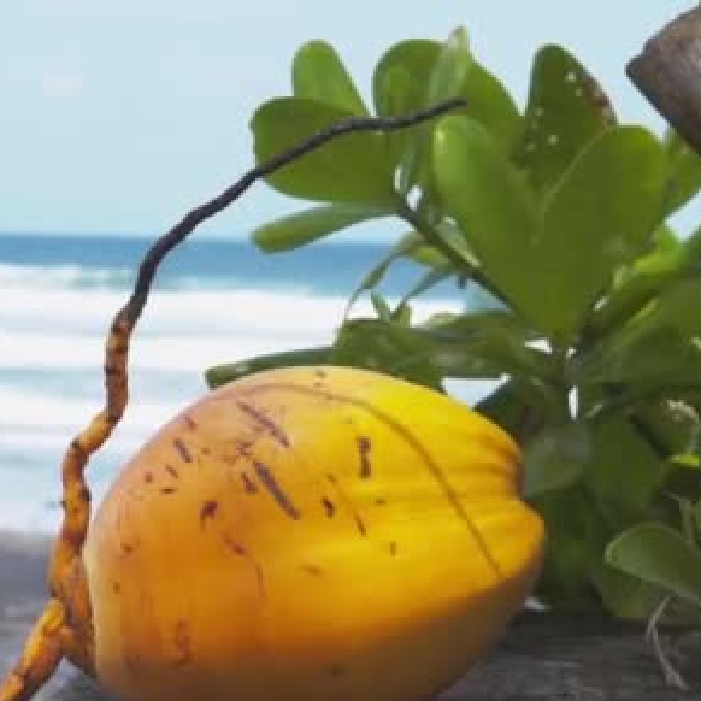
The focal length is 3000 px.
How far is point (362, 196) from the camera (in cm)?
178.9
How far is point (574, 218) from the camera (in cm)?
161.0
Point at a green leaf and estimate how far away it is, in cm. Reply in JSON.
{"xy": [596, 225], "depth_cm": 160.9}
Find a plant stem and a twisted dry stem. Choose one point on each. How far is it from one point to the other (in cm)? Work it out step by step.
Plant stem: at (449, 251), depth: about 182.8 cm
Twisted dry stem: at (87, 442), depth: about 146.8 cm
Gap across the image: about 23.2 cm
Depth gap = 182.8 - 146.8 = 36.0 cm
Straight-line distance = sqrt(gap across the image^2 + depth gap^2) = sqrt(23.2^2 + 36.0^2) = 42.8 cm
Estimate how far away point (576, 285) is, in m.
1.646
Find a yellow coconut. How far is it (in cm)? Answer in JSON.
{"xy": [295, 560], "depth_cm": 144.9}
